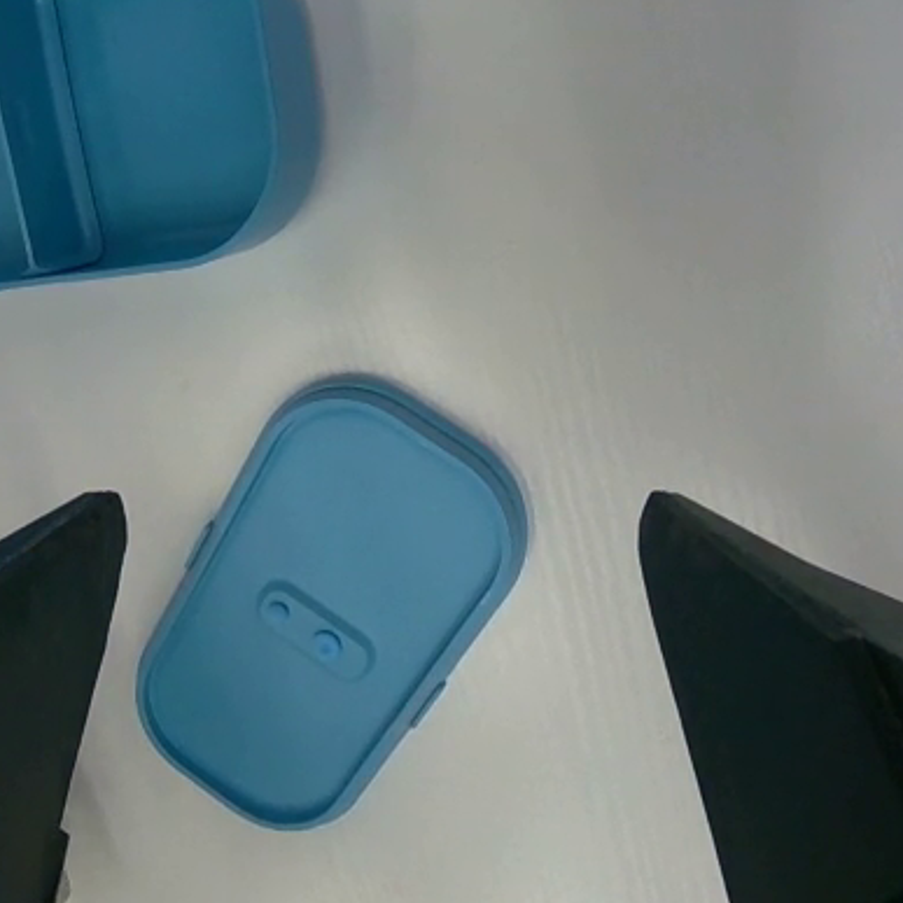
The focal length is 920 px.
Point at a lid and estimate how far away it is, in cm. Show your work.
Pixel: (381, 512)
Opposite edges: (209, 526), (444, 683)
Size in the image = sqrt((444 - 209)^2 + (683 - 526)^2) = 283 px
Real size ≈ 10.1 cm
Distance from the camera = focal length * real size / size in the image = 920 * 10.1 / 283 = 32.8 cm
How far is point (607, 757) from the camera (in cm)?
32.0
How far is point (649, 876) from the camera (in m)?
0.326
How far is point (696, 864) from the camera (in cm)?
32.0
